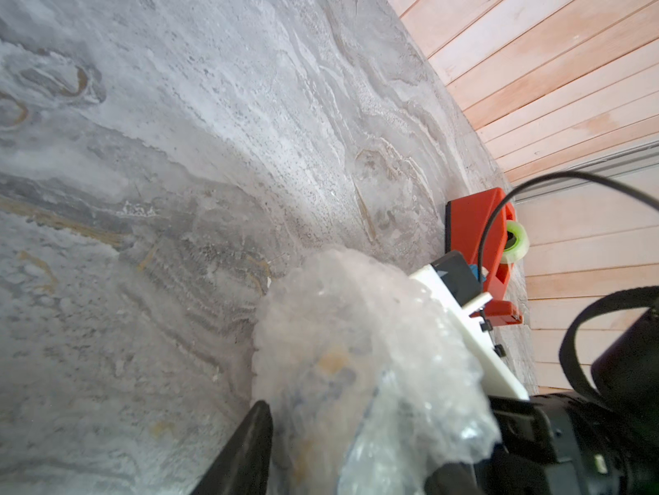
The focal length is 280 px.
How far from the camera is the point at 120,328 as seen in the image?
11.5 cm

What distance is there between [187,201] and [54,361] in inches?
3.05

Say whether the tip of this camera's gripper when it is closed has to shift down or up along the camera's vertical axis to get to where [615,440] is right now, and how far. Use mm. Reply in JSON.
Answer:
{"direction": "down", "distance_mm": 38}

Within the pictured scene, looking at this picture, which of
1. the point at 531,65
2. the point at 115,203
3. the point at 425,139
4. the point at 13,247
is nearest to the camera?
the point at 13,247

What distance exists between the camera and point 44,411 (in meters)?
0.097

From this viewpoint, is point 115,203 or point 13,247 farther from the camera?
point 115,203

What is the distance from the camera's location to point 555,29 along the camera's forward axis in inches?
14.93

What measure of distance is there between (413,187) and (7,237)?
0.993 ft

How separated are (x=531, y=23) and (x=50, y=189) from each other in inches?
21.01

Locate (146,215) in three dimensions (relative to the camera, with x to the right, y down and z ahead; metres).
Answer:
(-0.083, -0.013, 0.128)

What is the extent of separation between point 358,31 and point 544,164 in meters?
0.580

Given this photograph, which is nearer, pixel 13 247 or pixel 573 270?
pixel 13 247

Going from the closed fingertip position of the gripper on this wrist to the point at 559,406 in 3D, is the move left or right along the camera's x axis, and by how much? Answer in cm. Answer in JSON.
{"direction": "right", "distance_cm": 9.9}

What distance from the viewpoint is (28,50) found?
0.364ft

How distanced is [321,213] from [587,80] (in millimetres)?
539

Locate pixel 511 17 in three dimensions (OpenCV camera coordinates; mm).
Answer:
(243, -285, 368)

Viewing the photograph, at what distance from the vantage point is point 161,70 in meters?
0.144

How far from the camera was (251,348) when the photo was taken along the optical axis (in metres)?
0.151

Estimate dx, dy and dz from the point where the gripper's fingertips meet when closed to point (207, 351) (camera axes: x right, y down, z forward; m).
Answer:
(-0.062, -0.005, 0.042)

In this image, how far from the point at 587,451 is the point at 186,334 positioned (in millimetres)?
200

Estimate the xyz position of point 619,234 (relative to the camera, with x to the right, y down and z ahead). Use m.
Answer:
(0.613, -0.025, 0.570)

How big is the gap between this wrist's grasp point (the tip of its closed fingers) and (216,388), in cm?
7.2

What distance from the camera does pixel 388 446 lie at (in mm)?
68

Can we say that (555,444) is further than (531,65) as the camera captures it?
No

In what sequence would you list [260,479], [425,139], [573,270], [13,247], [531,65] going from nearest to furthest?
[260,479], [13,247], [425,139], [531,65], [573,270]

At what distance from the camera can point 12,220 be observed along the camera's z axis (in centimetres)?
10.0

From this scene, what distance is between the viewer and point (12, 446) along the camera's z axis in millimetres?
91
